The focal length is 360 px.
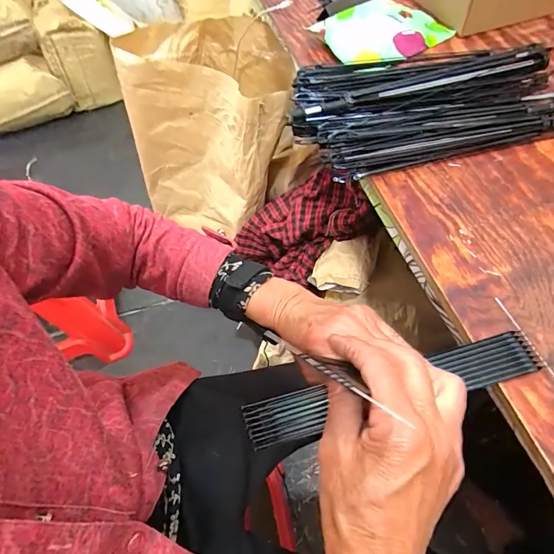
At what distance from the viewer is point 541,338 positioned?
0.973ft

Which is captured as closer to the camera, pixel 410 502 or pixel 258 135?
pixel 410 502

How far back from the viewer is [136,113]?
787 mm

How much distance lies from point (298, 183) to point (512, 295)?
0.550 m

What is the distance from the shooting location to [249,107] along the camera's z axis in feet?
2.078

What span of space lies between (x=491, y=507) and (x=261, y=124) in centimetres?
104.8

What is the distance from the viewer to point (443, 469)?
0.606 ft

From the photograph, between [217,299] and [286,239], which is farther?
[286,239]

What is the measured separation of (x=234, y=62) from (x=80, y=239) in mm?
775

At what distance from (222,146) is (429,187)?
20.44 inches

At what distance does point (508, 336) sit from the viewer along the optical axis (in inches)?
11.65

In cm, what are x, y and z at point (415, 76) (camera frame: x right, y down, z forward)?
(18.0, -25.7, 45.6)

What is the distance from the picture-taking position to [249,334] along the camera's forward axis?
48.17 inches

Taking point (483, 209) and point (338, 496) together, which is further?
point (483, 209)

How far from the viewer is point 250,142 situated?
27.49 inches

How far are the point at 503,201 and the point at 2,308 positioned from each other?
457 millimetres

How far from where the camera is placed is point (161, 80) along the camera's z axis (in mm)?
711

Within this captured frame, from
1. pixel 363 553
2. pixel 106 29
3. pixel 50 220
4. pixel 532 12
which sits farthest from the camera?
pixel 106 29

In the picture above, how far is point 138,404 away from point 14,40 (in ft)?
7.910

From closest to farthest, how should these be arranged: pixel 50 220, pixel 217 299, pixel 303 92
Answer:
pixel 50 220 → pixel 217 299 → pixel 303 92

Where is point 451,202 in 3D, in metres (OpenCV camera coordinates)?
(0.195, -0.083, 0.389)

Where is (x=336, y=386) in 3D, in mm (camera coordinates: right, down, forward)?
(39, 70, 226)

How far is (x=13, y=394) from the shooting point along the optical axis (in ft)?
0.765
